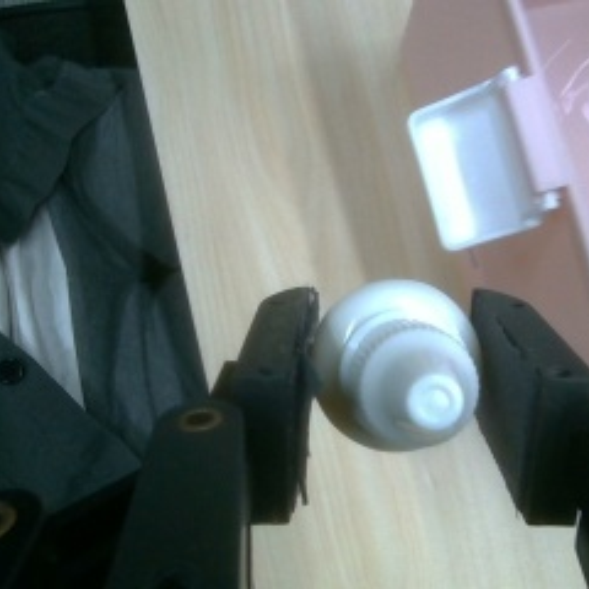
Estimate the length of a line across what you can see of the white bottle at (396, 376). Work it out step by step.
Physical size: about 2.8 cm
Edge pixels: (396, 281), (396, 450)
Apparent size = 450 - 281 = 169 px
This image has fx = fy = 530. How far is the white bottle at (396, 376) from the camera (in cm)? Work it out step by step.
Depth = focal length * physical size / apparent size = 530 * 2.8 / 169 = 8.8 cm
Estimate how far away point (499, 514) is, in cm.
26.1
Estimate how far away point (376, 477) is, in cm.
25.8
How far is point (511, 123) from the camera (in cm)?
14.4
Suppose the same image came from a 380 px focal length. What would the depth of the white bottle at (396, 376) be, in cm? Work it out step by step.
Depth = focal length * physical size / apparent size = 380 * 2.8 / 169 = 6.3 cm
